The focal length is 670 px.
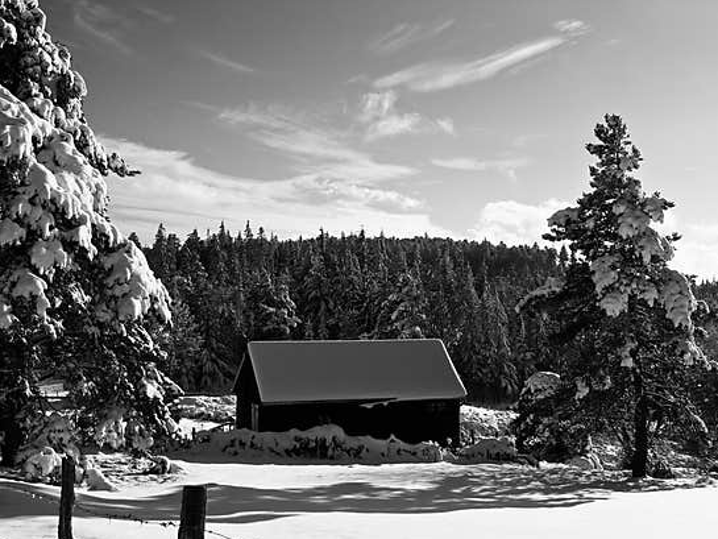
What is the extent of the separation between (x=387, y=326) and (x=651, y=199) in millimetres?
40862

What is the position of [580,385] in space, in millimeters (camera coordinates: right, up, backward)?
(7948, -4211, -24162)

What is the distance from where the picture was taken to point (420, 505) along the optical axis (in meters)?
18.3

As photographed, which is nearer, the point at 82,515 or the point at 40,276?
the point at 82,515

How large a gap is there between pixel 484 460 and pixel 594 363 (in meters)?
10.3

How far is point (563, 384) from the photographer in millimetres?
25053

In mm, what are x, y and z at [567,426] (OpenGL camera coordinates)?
(7656, -5812, -24647)

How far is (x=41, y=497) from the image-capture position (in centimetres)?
1379

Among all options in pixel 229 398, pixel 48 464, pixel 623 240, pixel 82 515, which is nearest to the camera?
pixel 82 515

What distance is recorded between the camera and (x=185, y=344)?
7640cm

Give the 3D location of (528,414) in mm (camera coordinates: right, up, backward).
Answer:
(6749, -5805, -26590)

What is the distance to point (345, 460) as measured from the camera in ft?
105

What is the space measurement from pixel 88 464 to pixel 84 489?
1166 millimetres

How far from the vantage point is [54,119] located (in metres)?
17.0

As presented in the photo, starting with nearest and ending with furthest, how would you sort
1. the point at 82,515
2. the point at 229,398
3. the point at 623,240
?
the point at 82,515 < the point at 623,240 < the point at 229,398

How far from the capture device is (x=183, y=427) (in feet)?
139

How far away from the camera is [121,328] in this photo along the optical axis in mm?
15893

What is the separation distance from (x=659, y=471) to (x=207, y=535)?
797 inches

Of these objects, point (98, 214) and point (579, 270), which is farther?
point (579, 270)

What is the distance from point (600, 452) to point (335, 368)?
64.4ft

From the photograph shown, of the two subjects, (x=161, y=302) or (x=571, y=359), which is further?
(x=571, y=359)

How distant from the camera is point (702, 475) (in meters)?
26.9

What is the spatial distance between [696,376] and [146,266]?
20416 millimetres
